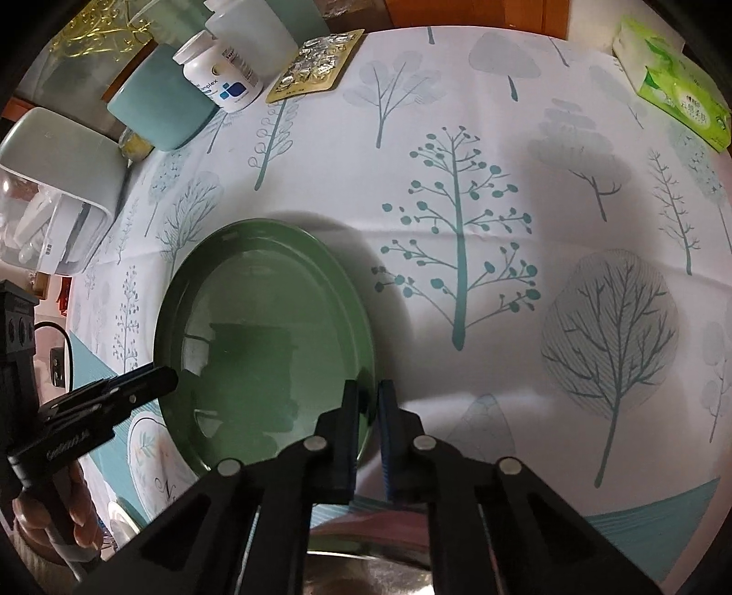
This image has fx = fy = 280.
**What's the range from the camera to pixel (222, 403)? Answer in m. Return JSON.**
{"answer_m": 0.16}

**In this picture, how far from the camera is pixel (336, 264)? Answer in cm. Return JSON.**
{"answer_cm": 14}

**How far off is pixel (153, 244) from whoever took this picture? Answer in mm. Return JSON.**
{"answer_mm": 220}

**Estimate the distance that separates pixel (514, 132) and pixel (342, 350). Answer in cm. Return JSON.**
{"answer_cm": 17}

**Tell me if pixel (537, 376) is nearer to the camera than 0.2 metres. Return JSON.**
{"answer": true}

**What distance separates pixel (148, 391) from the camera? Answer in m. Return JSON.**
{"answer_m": 0.14}

